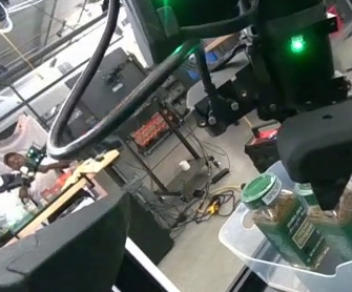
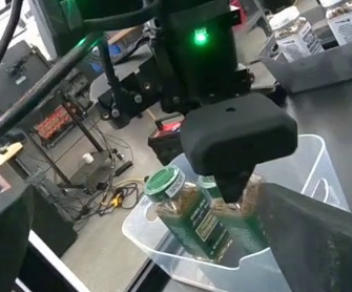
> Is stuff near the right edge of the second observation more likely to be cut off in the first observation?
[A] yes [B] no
A
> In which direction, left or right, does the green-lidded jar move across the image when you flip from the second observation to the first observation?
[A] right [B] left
A
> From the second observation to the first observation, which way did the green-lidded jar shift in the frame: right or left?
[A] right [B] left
A
